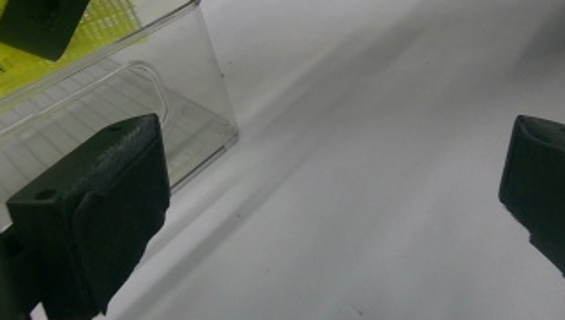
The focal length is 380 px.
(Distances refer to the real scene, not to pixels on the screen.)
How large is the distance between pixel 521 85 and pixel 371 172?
10.6cm

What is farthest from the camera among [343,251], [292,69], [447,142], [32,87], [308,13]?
[308,13]

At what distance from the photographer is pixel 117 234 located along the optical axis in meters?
0.078

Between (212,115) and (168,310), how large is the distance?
8.9cm

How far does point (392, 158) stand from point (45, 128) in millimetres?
142

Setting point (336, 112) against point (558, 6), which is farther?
point (558, 6)

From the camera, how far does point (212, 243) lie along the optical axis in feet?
0.548

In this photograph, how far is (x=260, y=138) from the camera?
210 millimetres

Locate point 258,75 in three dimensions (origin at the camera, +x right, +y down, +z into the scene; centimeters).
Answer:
(-1.5, -5.6, 25.4)

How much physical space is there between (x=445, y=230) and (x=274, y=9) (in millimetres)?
243

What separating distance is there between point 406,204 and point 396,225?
0.039 feet

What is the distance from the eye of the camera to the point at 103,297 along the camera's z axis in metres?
0.074

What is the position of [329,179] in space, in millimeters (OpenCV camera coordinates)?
(22, 9, 181)

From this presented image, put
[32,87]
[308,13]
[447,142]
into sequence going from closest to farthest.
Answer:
[32,87]
[447,142]
[308,13]

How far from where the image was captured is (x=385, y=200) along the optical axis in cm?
16.6

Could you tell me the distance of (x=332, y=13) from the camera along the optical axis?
0.984ft

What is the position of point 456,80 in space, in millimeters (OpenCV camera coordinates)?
(102, -46, 216)

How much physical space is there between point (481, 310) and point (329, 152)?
0.096 meters

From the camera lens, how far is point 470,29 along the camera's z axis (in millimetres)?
252

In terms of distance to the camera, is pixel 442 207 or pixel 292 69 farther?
pixel 292 69

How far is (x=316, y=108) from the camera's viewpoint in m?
0.219

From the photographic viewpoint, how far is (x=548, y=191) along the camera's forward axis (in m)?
0.073

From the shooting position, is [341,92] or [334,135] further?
[341,92]
